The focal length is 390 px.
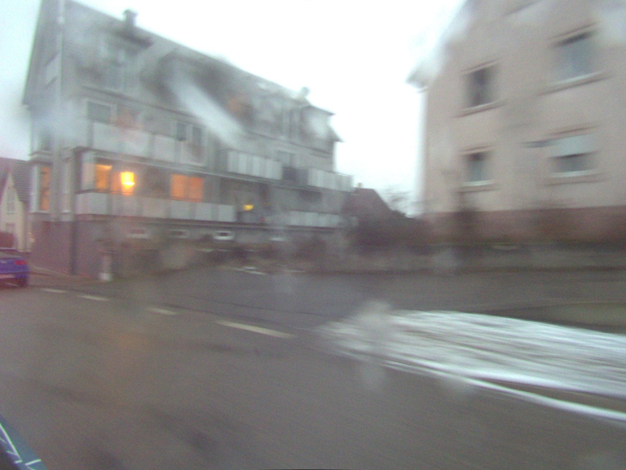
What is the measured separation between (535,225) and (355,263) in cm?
530

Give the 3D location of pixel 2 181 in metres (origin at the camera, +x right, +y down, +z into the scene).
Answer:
(-26.75, -4.43, 33.47)

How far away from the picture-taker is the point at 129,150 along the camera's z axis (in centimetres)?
1809

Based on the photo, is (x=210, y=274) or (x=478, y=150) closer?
(x=478, y=150)

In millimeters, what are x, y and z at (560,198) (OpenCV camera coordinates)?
(6833, -968, 10807)

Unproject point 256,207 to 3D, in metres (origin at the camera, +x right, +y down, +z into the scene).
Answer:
(-3.66, -1.74, 25.25)

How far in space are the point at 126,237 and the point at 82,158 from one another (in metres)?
4.57

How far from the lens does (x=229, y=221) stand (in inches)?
831

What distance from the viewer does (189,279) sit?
1340 cm

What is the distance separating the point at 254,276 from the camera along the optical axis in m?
12.8

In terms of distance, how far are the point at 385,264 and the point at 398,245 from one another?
76 centimetres

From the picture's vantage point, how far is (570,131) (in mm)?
10654

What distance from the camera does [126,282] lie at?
564 inches

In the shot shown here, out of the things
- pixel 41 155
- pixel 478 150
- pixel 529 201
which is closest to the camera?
pixel 529 201

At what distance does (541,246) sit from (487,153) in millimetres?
4219

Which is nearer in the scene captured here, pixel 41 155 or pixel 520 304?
pixel 520 304

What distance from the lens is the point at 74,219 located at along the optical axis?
17625mm

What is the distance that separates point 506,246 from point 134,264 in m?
12.7

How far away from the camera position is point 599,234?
965cm

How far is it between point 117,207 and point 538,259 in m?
15.9

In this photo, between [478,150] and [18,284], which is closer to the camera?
[478,150]

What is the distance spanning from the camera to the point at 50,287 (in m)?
14.2

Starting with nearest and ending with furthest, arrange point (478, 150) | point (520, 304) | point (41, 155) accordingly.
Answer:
point (520, 304) → point (478, 150) → point (41, 155)
